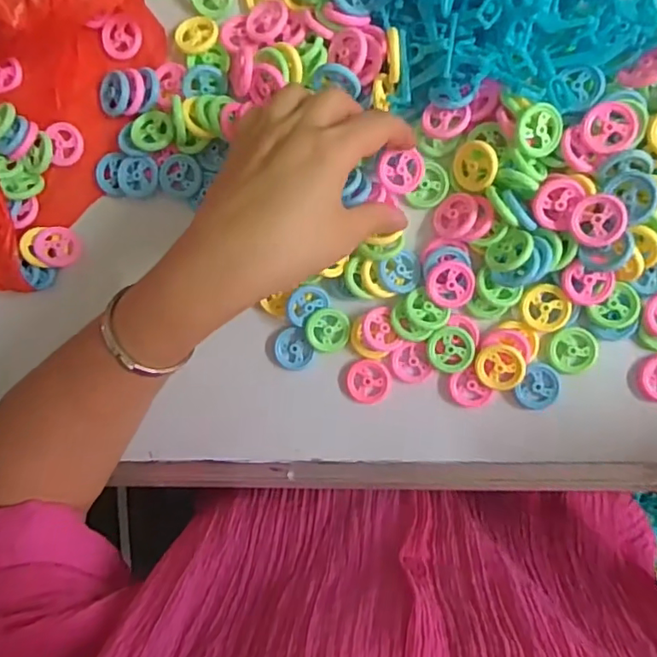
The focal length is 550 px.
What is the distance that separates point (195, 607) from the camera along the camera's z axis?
0.31 m

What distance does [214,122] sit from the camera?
34.9 centimetres

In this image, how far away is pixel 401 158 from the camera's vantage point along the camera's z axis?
1.132 feet

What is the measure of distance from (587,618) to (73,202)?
1.425ft

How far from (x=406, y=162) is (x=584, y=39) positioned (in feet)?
0.40

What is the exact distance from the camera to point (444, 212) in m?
0.35

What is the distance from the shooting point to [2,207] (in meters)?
0.37

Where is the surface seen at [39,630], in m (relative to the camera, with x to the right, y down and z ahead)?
(-0.140, 0.147, 0.267)

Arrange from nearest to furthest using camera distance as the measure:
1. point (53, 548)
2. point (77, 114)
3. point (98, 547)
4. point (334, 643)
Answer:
point (334, 643), point (53, 548), point (98, 547), point (77, 114)

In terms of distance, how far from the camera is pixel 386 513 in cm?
37.2

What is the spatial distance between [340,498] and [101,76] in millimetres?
339

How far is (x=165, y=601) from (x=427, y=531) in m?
0.16

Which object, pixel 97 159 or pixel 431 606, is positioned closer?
pixel 431 606

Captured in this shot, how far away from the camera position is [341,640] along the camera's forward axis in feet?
0.92

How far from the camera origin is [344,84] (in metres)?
0.34

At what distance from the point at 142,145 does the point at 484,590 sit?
349 millimetres

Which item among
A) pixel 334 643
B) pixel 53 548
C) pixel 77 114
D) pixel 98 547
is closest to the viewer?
pixel 334 643

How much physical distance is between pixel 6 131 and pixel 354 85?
9.64 inches

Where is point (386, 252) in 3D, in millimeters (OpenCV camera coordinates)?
(37, -48, 349)

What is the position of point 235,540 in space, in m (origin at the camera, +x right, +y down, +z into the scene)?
(-0.061, 0.137, 0.356)

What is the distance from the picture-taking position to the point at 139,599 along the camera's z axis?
30.0 centimetres

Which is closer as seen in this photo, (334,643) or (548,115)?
(334,643)
